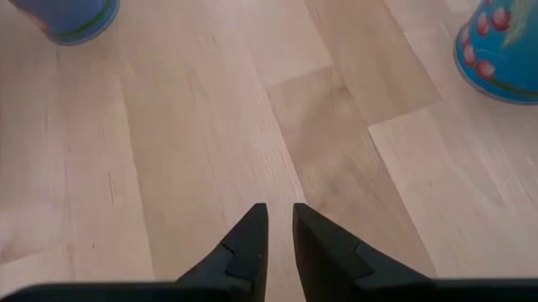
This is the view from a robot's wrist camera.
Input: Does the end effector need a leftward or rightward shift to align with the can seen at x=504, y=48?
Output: Right.
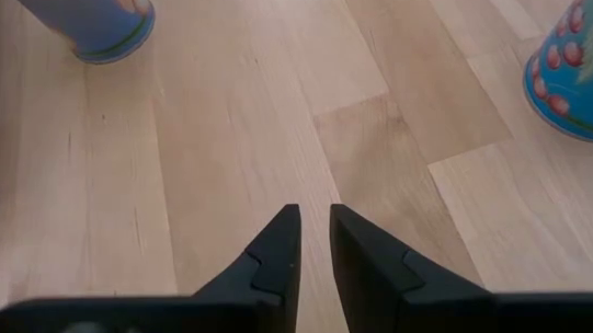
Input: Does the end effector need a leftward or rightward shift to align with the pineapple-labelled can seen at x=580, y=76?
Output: Right.
